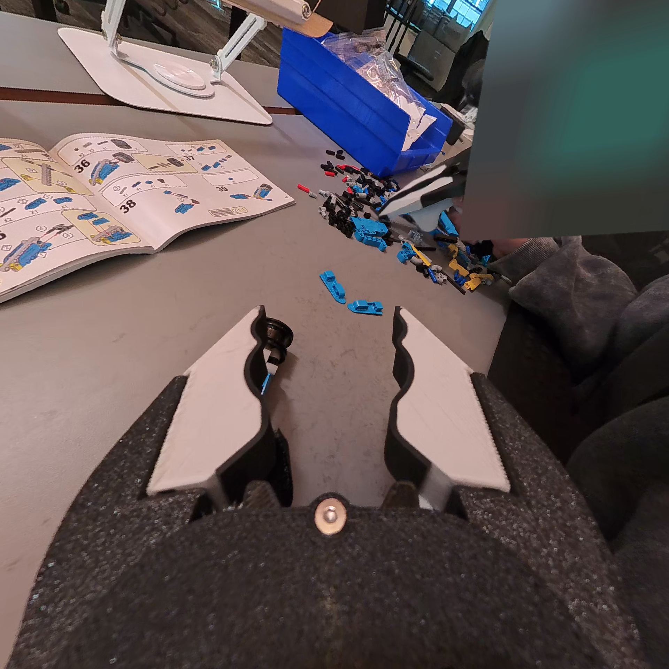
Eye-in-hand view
Under 10 centimetres from the camera, point x=98, y=162? Return a boolean.
false

Checking: how far is point x=232, y=337 from my camera right now? Roughly is fine. Answer in a sentence.
Point x=232, y=337 is at a depth of 11 centimetres.

Need the closer of point x=48, y=131 and the blue plastic bin at pixel x=354, y=105 to the camera. Answer in a sentence.
Comparing how far point x=48, y=131 and the blue plastic bin at pixel x=354, y=105 are from the camera, the nearer is point x=48, y=131.

